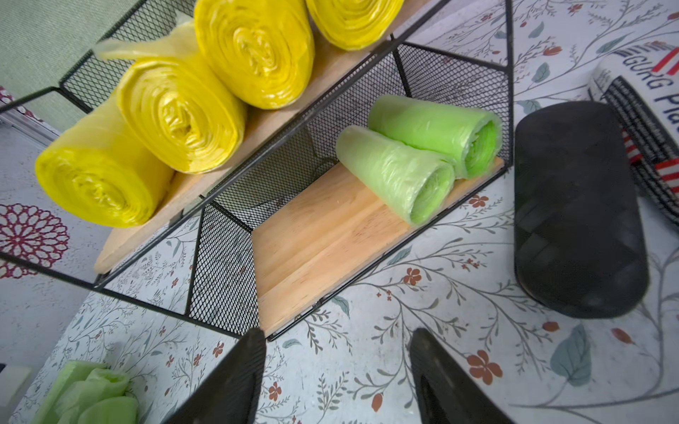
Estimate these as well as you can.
my fingertips and the green roll at 408,175, less than 10 cm apart? Reply YES or NO. NO
Does the yellow roll at 255,39 lie on the left-hand or right-hand side of the gripper? left
how far is the yellow roll at 255,39 in front of gripper along the direction its pointing
Give it in cm. about 5.7 cm
Am I supposed to move up or down in my camera frame to point at the yellow roll at 255,39? up
